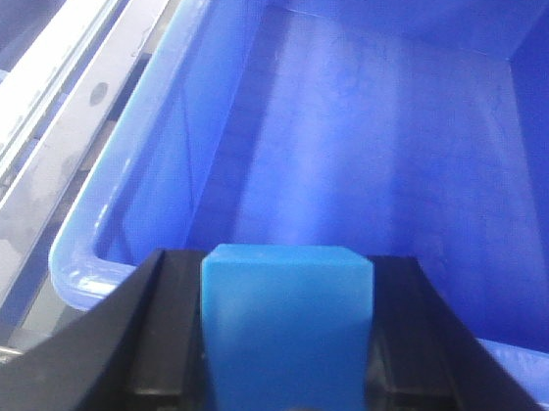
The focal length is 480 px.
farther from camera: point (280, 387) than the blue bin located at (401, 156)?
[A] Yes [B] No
[B] No
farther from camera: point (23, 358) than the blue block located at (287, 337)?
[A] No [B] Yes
[A] No
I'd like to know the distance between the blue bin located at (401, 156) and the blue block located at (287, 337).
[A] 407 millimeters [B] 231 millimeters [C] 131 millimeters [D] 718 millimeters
[A] 407 millimeters
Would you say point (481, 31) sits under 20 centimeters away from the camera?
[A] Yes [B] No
[B] No
